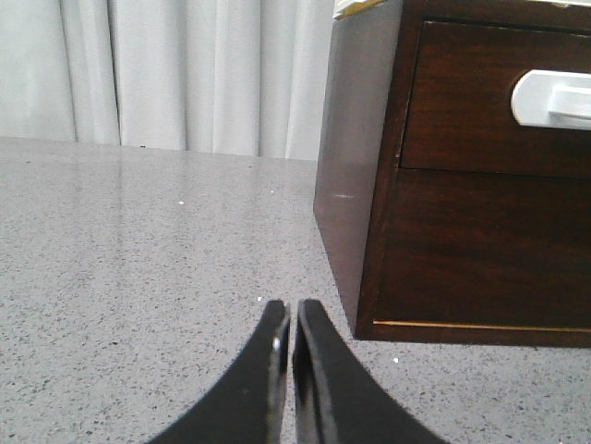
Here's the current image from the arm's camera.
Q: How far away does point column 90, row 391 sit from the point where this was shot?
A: Depth: 242 mm.
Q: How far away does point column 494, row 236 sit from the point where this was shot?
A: Depth: 285 mm.
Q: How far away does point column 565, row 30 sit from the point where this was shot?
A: Depth: 250 mm.
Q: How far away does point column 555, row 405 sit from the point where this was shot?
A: Depth: 261 mm.
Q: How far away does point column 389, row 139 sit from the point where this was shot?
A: Depth: 261 mm.
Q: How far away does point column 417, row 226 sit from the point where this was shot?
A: Depth: 280 mm.
